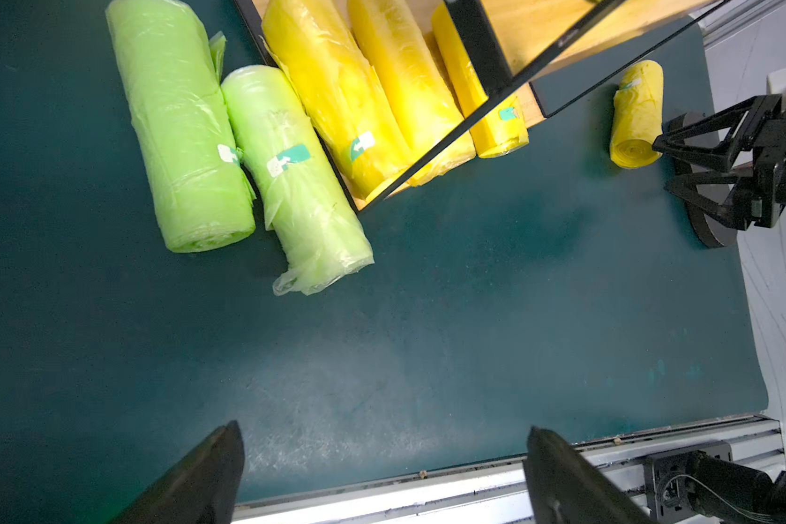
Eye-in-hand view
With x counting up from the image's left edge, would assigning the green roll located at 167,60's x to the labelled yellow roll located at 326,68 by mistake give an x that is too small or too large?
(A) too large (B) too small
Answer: B
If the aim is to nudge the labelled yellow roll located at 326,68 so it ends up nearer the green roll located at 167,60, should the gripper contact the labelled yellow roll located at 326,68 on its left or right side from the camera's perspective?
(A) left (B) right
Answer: B
